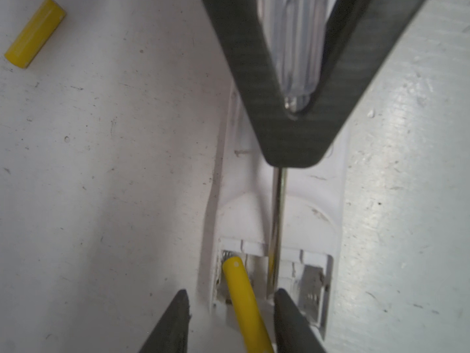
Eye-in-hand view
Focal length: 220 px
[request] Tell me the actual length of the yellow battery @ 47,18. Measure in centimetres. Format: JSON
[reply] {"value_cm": 4.3}
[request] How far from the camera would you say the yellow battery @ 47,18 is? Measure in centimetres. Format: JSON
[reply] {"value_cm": 13.2}
